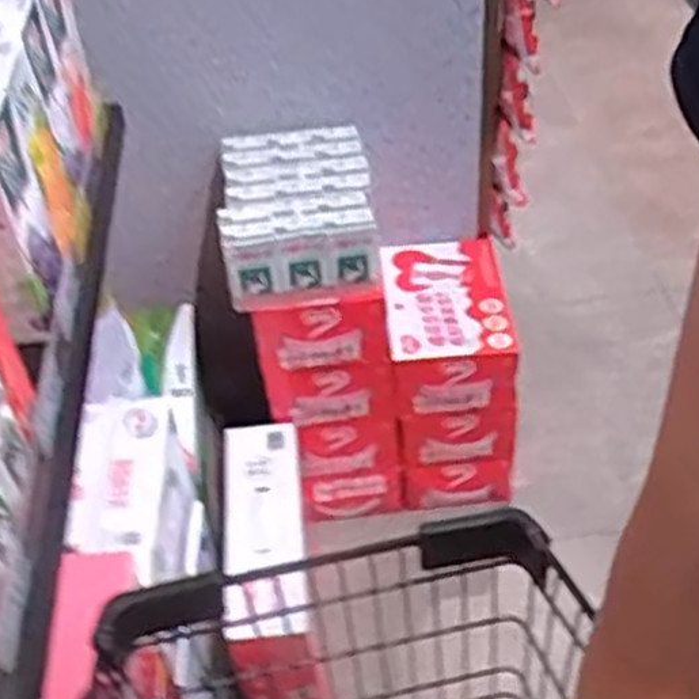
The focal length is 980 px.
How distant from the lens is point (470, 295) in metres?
1.551

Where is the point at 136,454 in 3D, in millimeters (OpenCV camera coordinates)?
(-235, 117, 1097)

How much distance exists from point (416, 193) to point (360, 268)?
1.068 feet

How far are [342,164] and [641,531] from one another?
1120 mm

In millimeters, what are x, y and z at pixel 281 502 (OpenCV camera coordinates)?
(-97, 220, 1395)

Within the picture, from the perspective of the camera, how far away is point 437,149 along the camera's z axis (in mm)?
1578

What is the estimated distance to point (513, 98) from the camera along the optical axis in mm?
1499

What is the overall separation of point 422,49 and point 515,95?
155 mm

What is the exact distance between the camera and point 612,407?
5.856 feet

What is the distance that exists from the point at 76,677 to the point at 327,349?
71.5cm

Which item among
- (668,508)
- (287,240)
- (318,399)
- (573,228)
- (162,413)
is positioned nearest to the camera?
(668,508)

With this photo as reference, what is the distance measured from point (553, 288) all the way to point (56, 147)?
134.4 cm

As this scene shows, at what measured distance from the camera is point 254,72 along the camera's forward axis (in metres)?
1.416

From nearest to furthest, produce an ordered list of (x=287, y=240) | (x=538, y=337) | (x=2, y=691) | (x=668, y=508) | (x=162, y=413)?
(x=668, y=508), (x=2, y=691), (x=162, y=413), (x=287, y=240), (x=538, y=337)

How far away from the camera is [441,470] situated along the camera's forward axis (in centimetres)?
161.1

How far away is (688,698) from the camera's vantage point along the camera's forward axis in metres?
0.380

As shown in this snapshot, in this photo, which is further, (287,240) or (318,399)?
(318,399)

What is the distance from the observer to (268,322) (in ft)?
4.506

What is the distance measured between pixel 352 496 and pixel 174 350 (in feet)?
1.235

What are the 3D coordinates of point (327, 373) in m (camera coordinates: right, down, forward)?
(-0.031, 0.038, 1.450)

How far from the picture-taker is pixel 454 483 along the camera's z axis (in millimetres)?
1631

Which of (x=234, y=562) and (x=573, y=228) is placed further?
(x=573, y=228)

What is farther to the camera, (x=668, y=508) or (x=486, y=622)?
(x=486, y=622)
